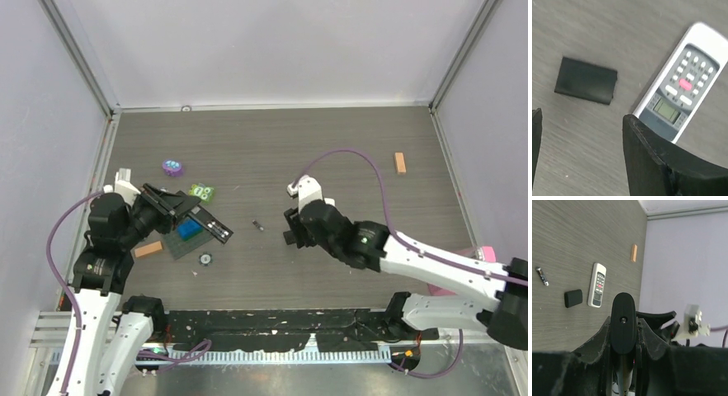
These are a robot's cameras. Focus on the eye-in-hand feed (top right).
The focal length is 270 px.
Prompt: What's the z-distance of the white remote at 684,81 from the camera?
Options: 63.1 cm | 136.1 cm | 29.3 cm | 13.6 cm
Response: 29.3 cm

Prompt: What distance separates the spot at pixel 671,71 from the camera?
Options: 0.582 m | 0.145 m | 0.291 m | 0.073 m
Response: 0.291 m

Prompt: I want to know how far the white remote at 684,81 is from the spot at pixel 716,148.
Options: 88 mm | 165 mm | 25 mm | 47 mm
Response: 88 mm

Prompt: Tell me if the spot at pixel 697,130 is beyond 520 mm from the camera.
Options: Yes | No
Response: No

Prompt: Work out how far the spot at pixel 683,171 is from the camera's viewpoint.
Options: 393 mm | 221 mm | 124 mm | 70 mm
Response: 70 mm

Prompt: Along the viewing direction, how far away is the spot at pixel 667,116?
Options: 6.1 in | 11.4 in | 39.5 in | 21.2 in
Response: 11.4 in

